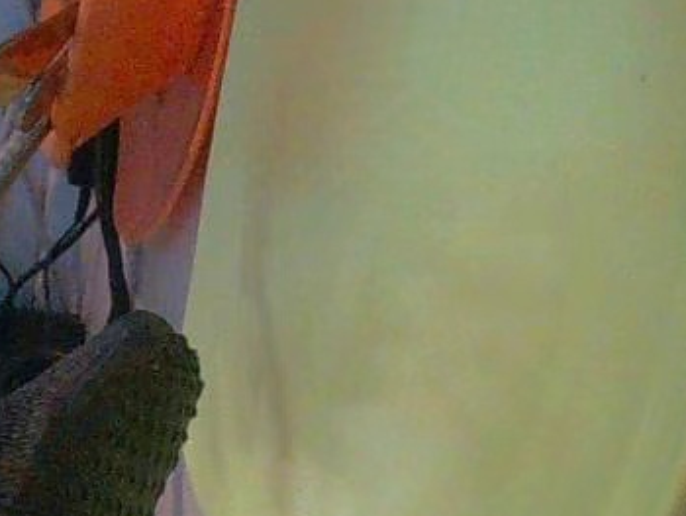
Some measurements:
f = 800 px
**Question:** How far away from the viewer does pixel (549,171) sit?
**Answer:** 12.1 cm

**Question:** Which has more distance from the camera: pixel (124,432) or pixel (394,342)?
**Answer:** pixel (394,342)

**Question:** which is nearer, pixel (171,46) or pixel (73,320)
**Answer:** pixel (171,46)

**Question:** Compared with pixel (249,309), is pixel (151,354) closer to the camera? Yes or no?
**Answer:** yes

